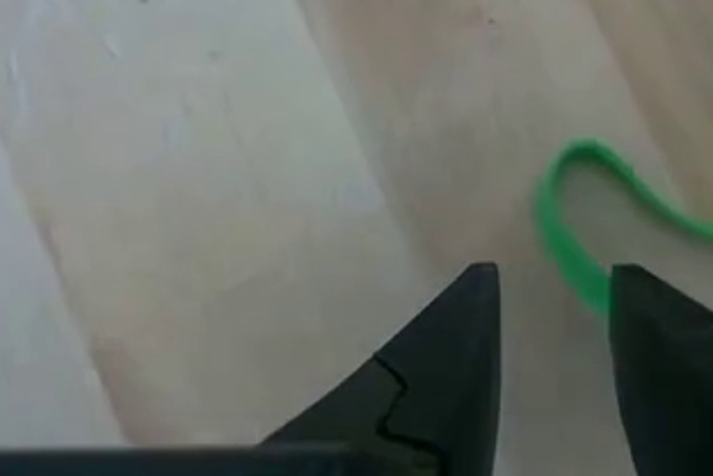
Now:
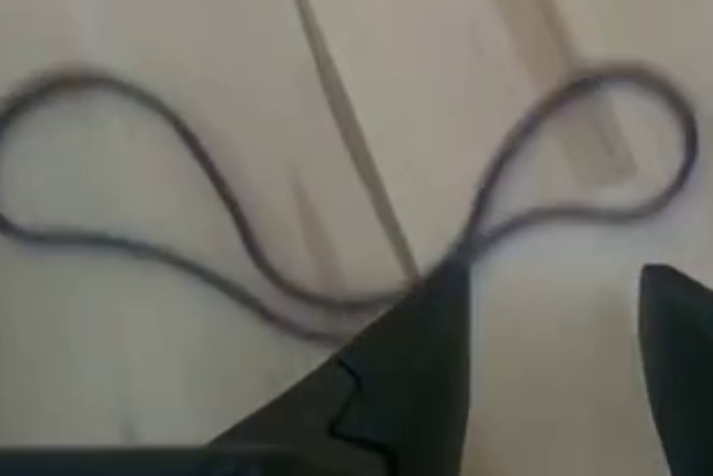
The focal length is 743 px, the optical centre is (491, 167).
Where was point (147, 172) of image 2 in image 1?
out of view
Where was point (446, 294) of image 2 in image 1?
on the gripper
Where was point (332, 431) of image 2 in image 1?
on the gripper
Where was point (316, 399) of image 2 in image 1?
on the gripper
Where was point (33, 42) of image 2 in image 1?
out of view
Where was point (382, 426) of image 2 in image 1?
on the gripper
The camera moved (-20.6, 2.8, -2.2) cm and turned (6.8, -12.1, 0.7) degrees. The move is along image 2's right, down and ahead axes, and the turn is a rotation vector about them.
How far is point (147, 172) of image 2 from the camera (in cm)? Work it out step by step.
Same point in image 1: out of view, so can't triangulate
Depth by eye ≈ 14.0 cm
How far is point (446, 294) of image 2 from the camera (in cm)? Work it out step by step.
Same point in image 1: it moves with the camera, so can't triangulate
Depth by eye ≈ 9.4 cm
